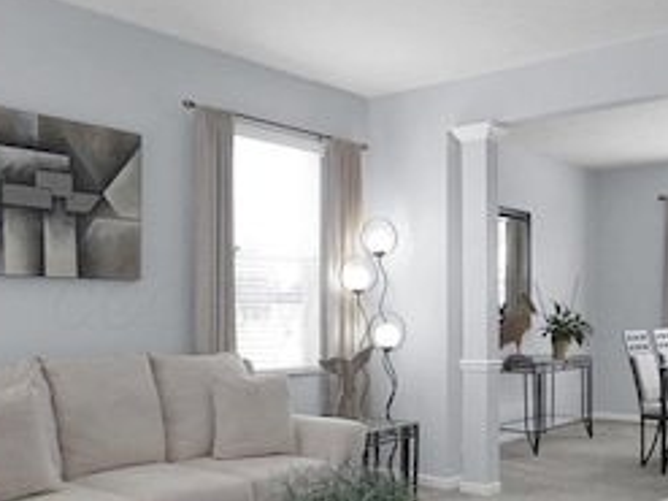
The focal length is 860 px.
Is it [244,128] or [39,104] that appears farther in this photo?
[244,128]

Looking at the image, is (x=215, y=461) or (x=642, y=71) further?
(x=642, y=71)

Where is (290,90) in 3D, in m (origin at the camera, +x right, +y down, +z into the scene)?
(-0.30, -1.00, 5.47)

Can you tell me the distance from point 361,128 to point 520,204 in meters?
2.66

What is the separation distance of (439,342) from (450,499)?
0.99m

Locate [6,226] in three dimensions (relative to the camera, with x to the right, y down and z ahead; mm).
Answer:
(-1499, -111, 3761)

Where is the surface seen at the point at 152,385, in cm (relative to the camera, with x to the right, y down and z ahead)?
(-85, 63, 389)

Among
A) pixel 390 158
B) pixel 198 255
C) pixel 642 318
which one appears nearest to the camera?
pixel 198 255

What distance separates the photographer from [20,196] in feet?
12.5

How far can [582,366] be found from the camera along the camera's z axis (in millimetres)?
8474

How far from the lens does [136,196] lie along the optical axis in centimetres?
436

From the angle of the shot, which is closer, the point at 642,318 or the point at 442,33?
the point at 442,33

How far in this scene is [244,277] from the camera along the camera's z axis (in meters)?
5.14

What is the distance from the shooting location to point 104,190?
420cm

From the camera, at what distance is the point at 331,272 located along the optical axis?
18.4 ft

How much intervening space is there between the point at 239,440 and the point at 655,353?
439 cm

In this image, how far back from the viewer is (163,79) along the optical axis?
4.62 m

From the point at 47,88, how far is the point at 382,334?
2703 millimetres

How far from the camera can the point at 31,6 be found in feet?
13.0

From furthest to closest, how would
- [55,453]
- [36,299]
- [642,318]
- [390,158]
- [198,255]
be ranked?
[642,318] > [390,158] > [198,255] > [36,299] > [55,453]

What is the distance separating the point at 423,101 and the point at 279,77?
103cm

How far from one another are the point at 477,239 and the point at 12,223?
3.00 meters

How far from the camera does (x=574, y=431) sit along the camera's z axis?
8362mm
